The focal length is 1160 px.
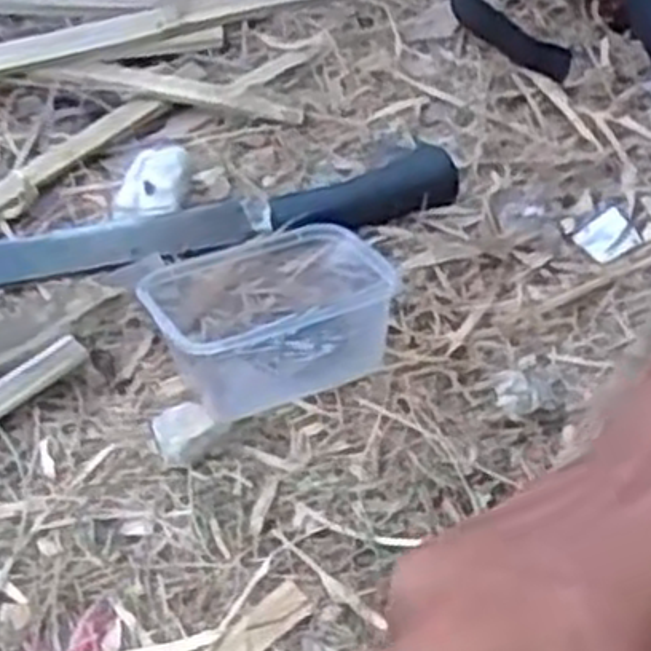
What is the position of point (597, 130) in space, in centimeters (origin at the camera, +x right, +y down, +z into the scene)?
(15.3, -11.0, 66.4)

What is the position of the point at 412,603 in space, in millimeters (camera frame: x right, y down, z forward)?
(22, 71, 295)

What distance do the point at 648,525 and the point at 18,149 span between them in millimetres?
487

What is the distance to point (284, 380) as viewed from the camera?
528mm

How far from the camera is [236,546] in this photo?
47.9 centimetres

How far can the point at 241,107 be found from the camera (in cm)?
68.4

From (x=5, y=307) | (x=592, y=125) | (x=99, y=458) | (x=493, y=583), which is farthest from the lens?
(x=592, y=125)

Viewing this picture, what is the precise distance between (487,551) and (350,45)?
48.7cm

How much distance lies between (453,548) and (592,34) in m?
0.497

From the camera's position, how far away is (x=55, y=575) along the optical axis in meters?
0.476

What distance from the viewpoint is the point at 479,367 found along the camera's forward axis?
547 millimetres

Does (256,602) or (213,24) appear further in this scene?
(213,24)

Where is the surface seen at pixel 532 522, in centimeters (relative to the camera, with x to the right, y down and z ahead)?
(5.5, 5.3, 31.4)

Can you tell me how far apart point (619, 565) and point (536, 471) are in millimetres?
208

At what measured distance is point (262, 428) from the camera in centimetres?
52.3

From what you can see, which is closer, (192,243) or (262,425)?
(262,425)

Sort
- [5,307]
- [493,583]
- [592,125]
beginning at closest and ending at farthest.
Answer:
[493,583]
[5,307]
[592,125]

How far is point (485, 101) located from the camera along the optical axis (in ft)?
2.234

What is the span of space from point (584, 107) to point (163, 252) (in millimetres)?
264

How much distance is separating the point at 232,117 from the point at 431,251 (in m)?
0.161

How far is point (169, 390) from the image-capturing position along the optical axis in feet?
1.781

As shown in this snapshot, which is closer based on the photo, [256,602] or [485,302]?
[256,602]

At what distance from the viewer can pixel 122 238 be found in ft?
1.983
